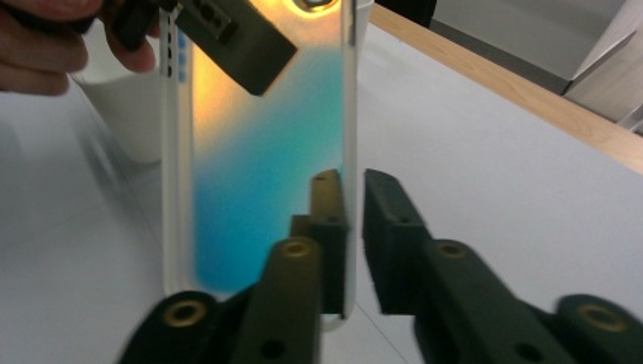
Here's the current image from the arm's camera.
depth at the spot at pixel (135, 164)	30.4 cm
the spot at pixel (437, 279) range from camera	6.0 cm
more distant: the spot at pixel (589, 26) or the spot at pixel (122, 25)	the spot at pixel (589, 26)
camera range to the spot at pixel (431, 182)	30.1 cm
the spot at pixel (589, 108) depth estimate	140.9 cm
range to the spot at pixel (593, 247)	26.2 cm
